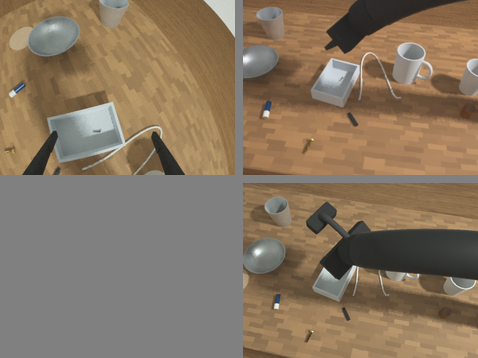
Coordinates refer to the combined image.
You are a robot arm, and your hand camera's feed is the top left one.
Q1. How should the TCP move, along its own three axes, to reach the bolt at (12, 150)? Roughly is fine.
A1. Left 22 cm; down 13 cm; forward 5 cm.

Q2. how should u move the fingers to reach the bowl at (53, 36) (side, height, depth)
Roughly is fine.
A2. Left 15 cm; up 9 cm; forward 28 cm.

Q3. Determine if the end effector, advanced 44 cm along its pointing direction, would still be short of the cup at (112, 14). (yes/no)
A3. No.

